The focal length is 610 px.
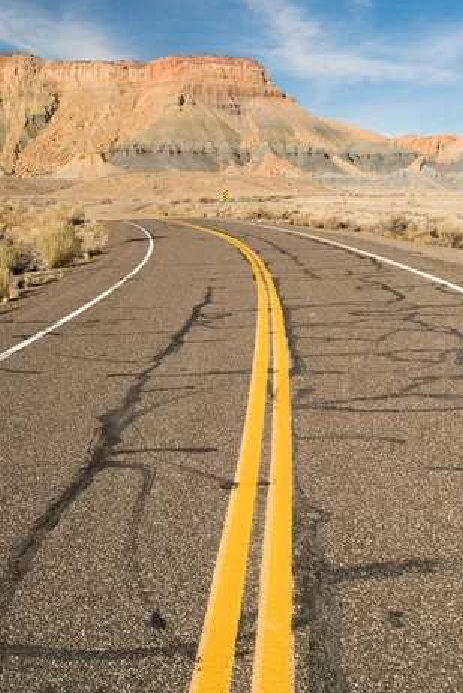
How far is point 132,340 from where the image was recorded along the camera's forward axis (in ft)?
24.9

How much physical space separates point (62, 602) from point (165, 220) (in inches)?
1418

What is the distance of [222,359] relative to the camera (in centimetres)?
658

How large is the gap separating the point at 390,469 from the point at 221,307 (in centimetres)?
587

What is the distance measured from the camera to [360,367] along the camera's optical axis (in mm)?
6231

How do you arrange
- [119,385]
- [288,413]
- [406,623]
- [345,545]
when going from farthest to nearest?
[119,385], [288,413], [345,545], [406,623]

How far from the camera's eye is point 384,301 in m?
9.58

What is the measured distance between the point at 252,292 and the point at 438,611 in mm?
8421

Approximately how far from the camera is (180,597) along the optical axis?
273cm

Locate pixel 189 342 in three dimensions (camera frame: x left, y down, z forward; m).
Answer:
(0.51, -0.06, 7.43)

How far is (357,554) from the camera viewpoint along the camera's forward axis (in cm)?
303

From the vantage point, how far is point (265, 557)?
2.99 metres

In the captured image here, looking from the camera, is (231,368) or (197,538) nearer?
(197,538)

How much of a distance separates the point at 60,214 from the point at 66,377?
1038 inches

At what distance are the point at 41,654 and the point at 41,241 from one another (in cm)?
1631

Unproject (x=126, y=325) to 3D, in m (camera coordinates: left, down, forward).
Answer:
(1.44, -0.29, 8.44)

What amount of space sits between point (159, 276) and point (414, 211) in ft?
105

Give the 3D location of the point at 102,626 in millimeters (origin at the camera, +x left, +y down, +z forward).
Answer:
(531, 1150, 2589)

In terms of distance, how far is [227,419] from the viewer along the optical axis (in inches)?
190

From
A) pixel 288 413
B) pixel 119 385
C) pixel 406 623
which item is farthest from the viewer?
pixel 119 385

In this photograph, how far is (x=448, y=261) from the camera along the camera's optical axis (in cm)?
1486

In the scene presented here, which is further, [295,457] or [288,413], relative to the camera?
[288,413]

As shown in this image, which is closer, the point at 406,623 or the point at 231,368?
the point at 406,623
